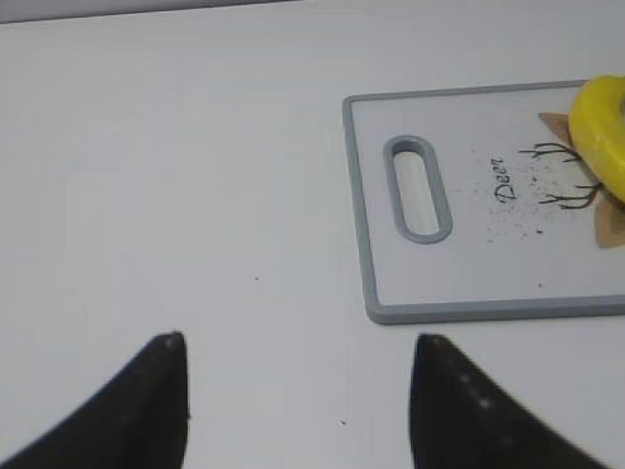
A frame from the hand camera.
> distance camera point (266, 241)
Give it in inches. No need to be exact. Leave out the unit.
18
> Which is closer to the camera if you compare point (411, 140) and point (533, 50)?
point (411, 140)
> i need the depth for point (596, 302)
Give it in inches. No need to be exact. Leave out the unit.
16
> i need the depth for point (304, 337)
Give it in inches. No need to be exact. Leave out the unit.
16
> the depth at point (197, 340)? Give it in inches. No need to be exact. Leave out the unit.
16
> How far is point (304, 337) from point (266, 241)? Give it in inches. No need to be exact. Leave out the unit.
3
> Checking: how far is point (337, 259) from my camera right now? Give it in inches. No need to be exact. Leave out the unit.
17
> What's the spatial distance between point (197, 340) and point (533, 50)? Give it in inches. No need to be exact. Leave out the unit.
16
